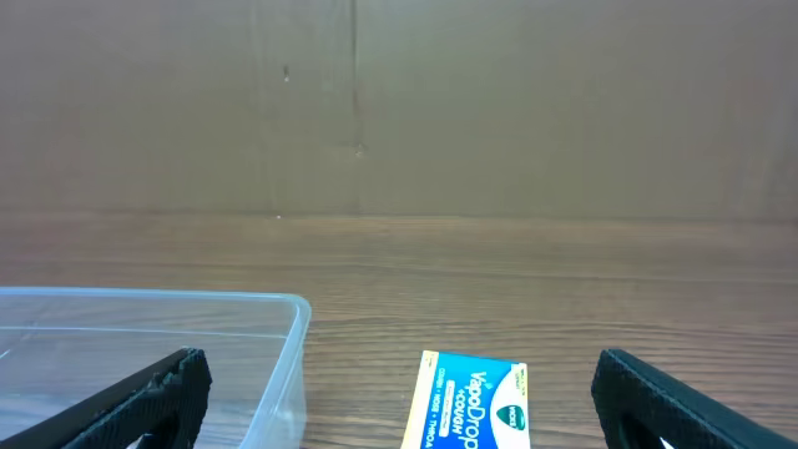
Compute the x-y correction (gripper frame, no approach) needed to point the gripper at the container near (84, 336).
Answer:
left: 23.8 centimeters; down: 13.4 centimeters
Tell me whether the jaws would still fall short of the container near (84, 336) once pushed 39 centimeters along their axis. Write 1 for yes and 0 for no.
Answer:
0
